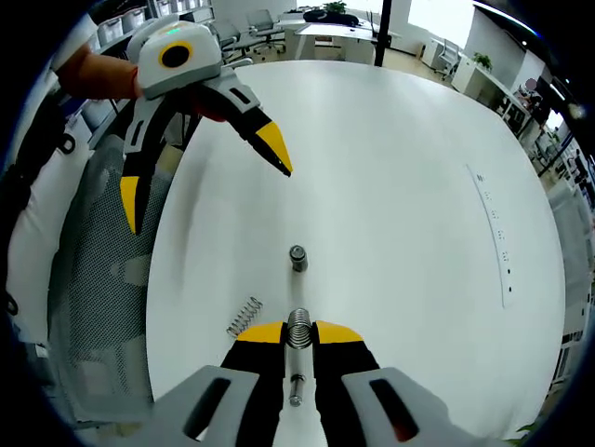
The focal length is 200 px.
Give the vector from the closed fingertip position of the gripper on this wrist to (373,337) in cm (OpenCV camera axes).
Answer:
(7.8, 5.7, 6.2)

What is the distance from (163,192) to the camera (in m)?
0.274

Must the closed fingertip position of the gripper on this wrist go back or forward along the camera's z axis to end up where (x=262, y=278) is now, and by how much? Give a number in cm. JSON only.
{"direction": "forward", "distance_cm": 9.2}

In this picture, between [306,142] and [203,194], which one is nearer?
[203,194]

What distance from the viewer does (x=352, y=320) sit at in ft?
0.644

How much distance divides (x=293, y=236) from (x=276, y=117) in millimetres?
239

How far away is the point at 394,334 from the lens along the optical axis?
0.186m

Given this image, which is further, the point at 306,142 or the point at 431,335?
the point at 306,142

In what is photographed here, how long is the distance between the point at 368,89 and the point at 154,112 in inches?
18.20

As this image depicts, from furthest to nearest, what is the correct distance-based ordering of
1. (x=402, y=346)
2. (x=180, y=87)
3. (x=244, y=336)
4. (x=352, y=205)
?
(x=352, y=205) > (x=402, y=346) > (x=180, y=87) > (x=244, y=336)

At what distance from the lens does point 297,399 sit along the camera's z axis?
13.1 cm

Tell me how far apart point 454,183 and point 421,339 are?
262 millimetres

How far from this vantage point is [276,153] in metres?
0.151

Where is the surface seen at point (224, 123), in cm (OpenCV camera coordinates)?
(-15.2, -21.5, 32.9)

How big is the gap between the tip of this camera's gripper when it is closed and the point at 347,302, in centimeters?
9.4

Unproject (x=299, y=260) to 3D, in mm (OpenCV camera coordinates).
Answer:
(-1, 25, 170)

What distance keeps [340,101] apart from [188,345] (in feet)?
1.631

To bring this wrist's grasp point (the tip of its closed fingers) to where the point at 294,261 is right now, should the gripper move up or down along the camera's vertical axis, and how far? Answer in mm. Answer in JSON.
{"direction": "up", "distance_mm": 35}

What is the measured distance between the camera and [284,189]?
0.261 m

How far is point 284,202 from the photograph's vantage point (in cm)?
25.3

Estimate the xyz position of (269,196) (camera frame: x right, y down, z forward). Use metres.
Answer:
(-0.042, -0.047, 0.258)

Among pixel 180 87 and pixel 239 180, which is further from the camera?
pixel 239 180

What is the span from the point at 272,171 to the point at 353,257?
16.3 cm

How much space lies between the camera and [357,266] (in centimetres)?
21.9

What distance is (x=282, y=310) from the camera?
0.668ft

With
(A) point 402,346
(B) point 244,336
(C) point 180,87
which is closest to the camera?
(B) point 244,336
